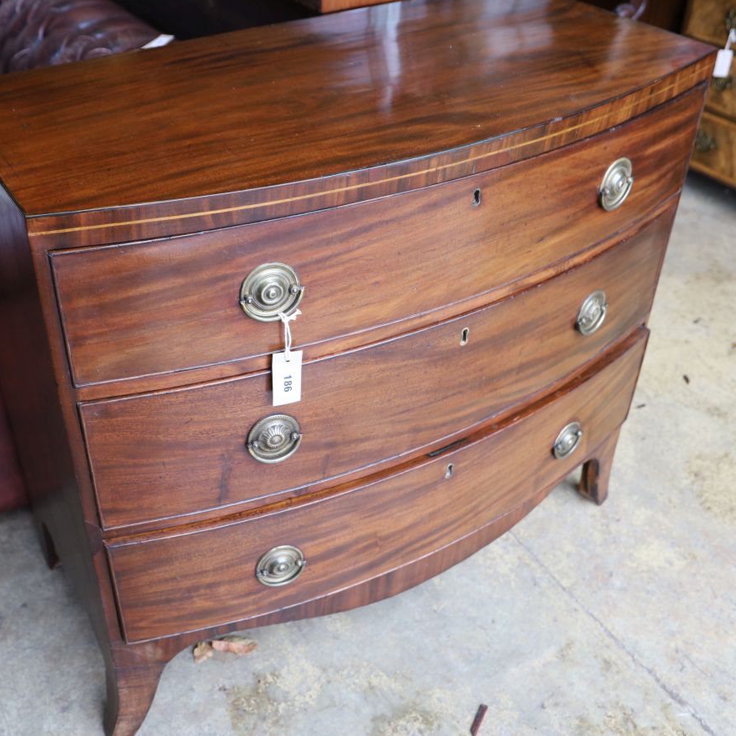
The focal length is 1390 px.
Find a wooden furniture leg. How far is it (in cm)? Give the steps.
Position in the image: (598, 471)
Edges: (588, 498), (618, 428)
Span in the image = √((618 − 588)² + (498 − 428)²) = 76 px
Actual span ≈ 13.3 cm
Distance = focal length × actual span ÷ span in the image = 1390 × 13.3 ÷ 76 = 243.2 cm
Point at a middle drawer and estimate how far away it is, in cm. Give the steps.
Position in the image: (362, 393)
Edges: (96, 489), (654, 285)
Span in the image = √((654 − 96)² + (489 − 285)²) = 594 px
Actual span ≈ 78.9 cm
Distance = focal length × actual span ÷ span in the image = 1390 × 78.9 ÷ 594 = 184.6 cm
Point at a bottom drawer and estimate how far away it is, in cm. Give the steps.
Position in the image: (368, 516)
Edges: (122, 616), (627, 408)
Span in the image = √((627 − 122)² + (616 − 408)²) = 546 px
Actual span ≈ 77.6 cm
Distance = focal length × actual span ÷ span in the image = 1390 × 77.6 ÷ 546 = 197.6 cm
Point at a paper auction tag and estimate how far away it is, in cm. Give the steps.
Position in the image: (287, 378)
Edges: (285, 403), (289, 350)
Span in the image = √((289 − 285)² + (403 − 350)²) = 53 px
Actual span ≈ 6.7 cm
Distance = focal length × actual span ÷ span in the image = 1390 × 6.7 ÷ 53 = 175.7 cm
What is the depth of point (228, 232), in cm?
160.9
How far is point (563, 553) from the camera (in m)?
2.40
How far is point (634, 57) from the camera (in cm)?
192.3
